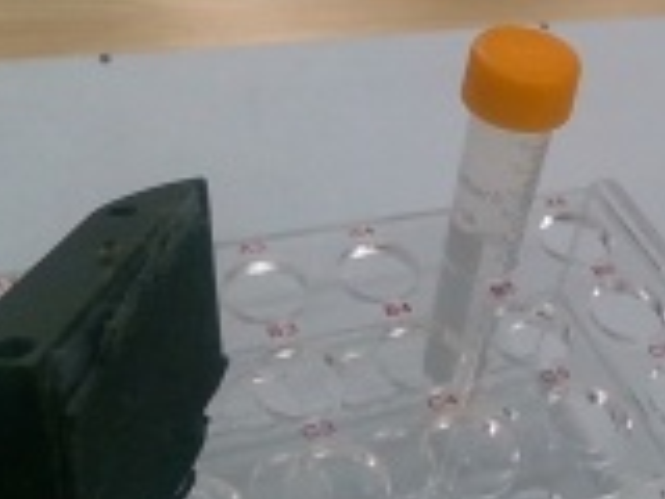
Q: Give a pixel on the rack, and its distance along the optical axis in centimetres.
A: (446, 488), 16cm
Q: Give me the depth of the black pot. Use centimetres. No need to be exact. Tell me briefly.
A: I don't see a black pot.
Q: Does the photo show a tube? (yes/no)
A: yes
Q: Measure point (259, 89) to point (110, 463), straight line. Use centimetres. No need to be exact. Tell me briefly.
A: My estimate is 30cm.
Q: Verify: point (105, 51) has smaller depth from the camera than point (480, 176). (yes/no)
A: no
